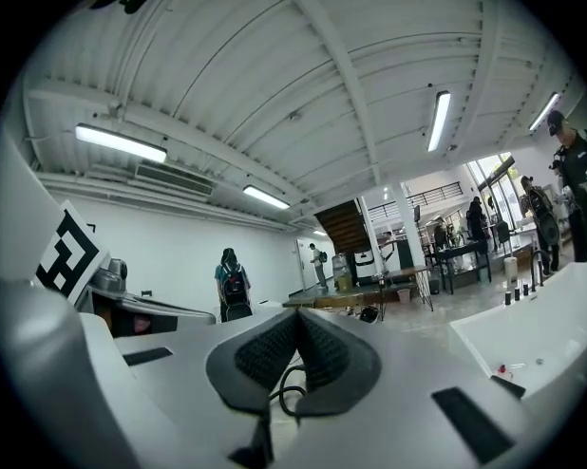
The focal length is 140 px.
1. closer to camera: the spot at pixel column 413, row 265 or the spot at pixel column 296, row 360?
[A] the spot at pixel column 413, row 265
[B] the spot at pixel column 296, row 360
B
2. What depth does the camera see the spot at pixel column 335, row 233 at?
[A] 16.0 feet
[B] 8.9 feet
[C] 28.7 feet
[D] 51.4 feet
A
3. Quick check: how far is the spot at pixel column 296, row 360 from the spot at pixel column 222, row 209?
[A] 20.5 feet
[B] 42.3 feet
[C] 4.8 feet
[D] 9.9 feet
D
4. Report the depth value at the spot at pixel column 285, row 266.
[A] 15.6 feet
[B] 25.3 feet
A
